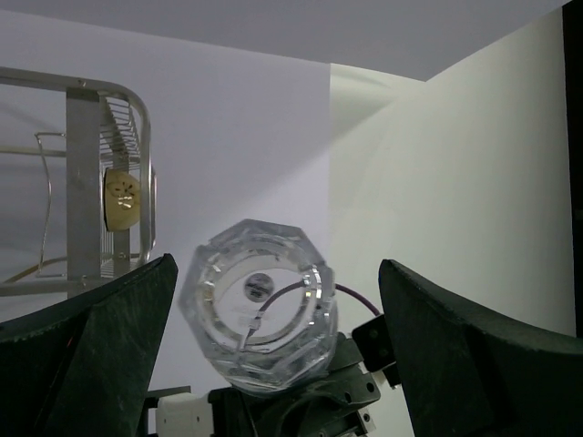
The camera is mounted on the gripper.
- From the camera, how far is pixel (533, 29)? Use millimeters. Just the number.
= 1455
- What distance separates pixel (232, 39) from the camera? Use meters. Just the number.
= 0.874
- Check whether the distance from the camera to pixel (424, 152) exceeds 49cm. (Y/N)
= Y
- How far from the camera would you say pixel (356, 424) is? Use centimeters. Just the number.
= 27.8
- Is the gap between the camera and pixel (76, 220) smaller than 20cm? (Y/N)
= N
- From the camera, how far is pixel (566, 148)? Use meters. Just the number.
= 1.490
